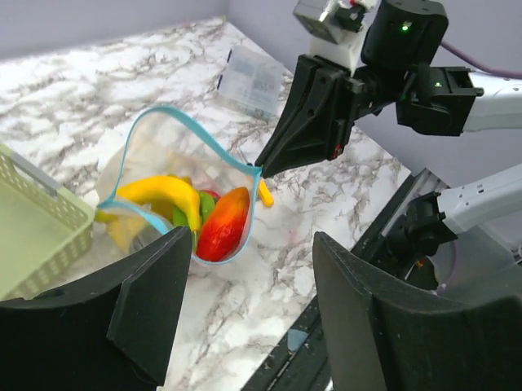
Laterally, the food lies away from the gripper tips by 3.7 centimetres to the left.
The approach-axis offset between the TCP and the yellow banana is 17.9 centimetres.
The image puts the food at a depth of 36.2 centimetres.
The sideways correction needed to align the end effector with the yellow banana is 12.3 centimetres to the left.
